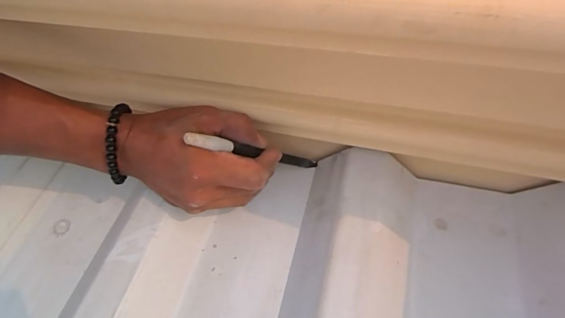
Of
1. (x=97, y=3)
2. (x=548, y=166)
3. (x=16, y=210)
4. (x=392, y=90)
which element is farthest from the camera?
(x=16, y=210)

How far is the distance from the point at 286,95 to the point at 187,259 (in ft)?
0.51

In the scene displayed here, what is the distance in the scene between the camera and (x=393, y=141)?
306 mm

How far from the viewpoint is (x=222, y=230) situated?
1.117 ft

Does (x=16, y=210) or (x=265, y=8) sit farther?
(x=16, y=210)

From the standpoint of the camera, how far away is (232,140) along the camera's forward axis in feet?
0.97

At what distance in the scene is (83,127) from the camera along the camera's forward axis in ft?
0.91

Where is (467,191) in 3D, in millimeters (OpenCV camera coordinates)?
(160, 28, 357)

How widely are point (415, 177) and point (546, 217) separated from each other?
0.10 metres

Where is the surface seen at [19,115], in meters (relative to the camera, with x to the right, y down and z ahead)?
(-0.186, -0.031, 0.258)

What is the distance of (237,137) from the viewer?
0.30m

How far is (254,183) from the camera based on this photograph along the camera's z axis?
284 mm

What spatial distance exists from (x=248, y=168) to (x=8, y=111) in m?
0.17

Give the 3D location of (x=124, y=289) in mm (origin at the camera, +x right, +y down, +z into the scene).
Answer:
(-116, 95, 277)

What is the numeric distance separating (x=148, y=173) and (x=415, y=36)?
214 millimetres

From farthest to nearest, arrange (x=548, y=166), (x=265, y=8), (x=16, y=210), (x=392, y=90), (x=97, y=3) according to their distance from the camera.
(x=16, y=210), (x=548, y=166), (x=392, y=90), (x=97, y=3), (x=265, y=8)

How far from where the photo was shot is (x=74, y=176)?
0.37 m

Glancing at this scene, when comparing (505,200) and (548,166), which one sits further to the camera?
(505,200)

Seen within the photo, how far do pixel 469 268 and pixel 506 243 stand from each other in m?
0.04

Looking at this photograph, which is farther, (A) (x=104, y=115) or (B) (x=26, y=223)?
(B) (x=26, y=223)

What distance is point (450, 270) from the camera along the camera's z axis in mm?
316

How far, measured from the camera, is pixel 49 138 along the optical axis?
0.890 ft

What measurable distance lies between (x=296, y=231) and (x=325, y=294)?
0.240ft
